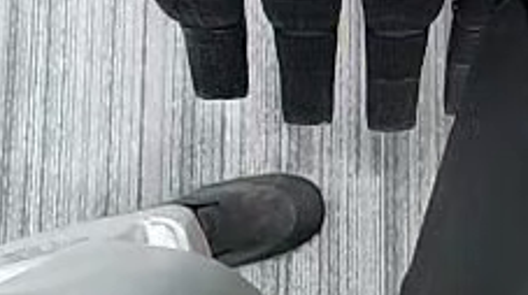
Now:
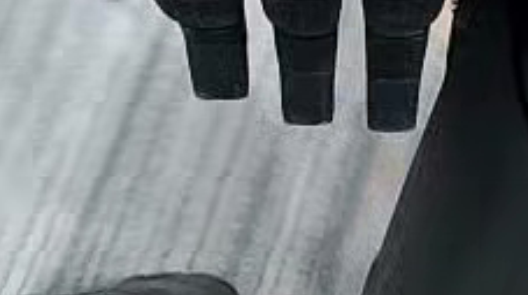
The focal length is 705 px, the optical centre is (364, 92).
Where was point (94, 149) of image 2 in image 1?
out of view
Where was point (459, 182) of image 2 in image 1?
on the gripper
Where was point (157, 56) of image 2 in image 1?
out of view
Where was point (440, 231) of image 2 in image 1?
on the gripper
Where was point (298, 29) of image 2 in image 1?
on the gripper
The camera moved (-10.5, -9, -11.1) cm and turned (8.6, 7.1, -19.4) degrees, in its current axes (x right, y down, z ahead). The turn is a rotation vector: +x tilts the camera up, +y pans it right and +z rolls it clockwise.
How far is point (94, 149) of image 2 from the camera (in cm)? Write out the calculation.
In image 1: out of view, so can't triangulate
Estimated depth ≈ 62.3 cm
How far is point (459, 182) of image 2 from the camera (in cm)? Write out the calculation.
In image 1: it moves with the camera, so can't triangulate
Estimated depth ≈ 7.3 cm
